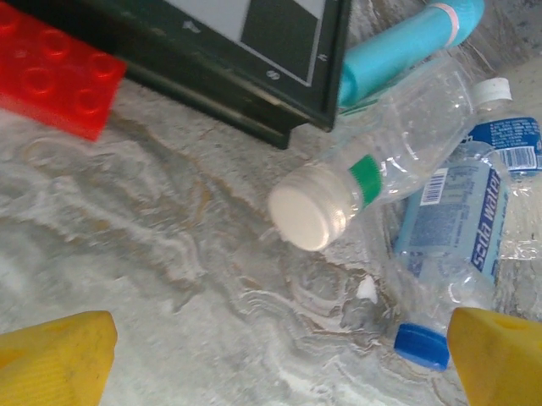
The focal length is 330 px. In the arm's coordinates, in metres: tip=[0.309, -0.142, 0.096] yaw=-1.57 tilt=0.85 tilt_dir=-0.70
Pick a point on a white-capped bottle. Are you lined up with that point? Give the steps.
White-capped bottle: pixel (381, 169)
Where the gripper would land if it went straight down: (180, 300)
Offset right in the picture ≈ 0.088 m
Offset up in the picture ≈ 0.066 m
Picture right, in the arm's axes = (cos(yaw), sin(yaw)) = (cos(-1.57), sin(-1.57)) = (0.001, -1.000)
Picture up, in the arm's axes = (-sin(yaw), cos(yaw)) = (1.000, 0.001)
Move = offset right × picture right + offset up × picture up = 0.088 × (0.001, -1.000) + 0.066 × (1.000, 0.001) = (0.066, -0.088) m
New position = tip + move = (0.309, -0.142) + (0.066, -0.088) = (0.375, -0.230) m
Length of the move = √(0.066² + (-0.088)²) = 0.110 m
Lined up (within 0.02 m)? 0.110 ≥ 0.02, so no
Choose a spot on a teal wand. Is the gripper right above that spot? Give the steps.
Teal wand: pixel (398, 51)
Where the gripper would land if it went straight down: (180, 300)
Offset right in the picture ≈ 0.131 m
Offset up in the picture ≈ 0.160 m
Picture right, in the arm's axes = (cos(yaw), sin(yaw)) = (cos(-1.57), sin(-1.57)) = (0.001, -1.000)
Picture up, in the arm's axes = (-sin(yaw), cos(yaw)) = (1.000, 0.001)
Move = offset right × picture right + offset up × picture up = 0.131 × (0.001, -1.000) + 0.160 × (1.000, 0.001) = (0.160, -0.131) m
New position = tip + move = (0.309, -0.142) + (0.160, -0.131) = (0.469, -0.273) m
Length of the move = √(0.160² + (-0.131)²) = 0.207 m
Lined up (within 0.02 m)? 0.207 ≥ 0.02, so no
